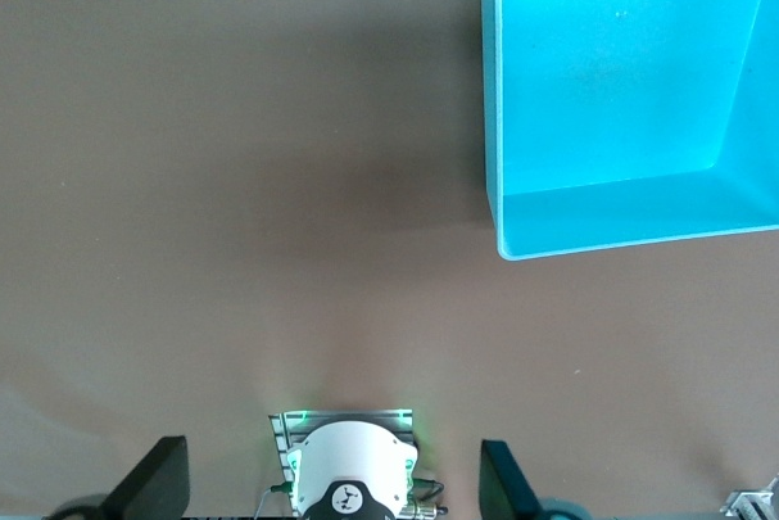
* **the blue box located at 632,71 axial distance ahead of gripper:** 0.28 metres
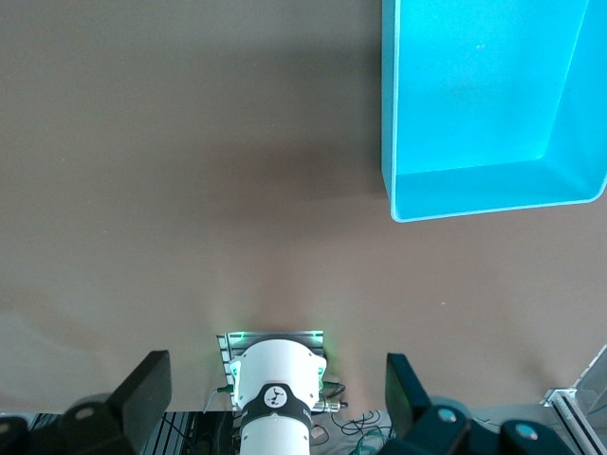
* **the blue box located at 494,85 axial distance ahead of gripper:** 0.30 metres
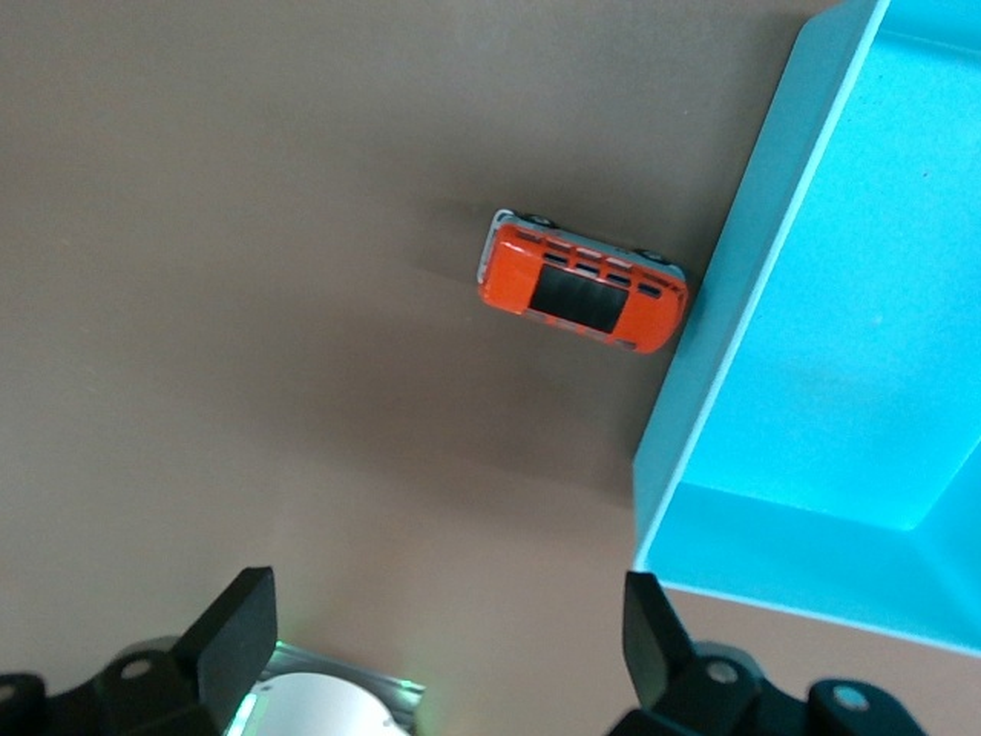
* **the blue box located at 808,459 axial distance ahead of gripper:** 0.25 metres
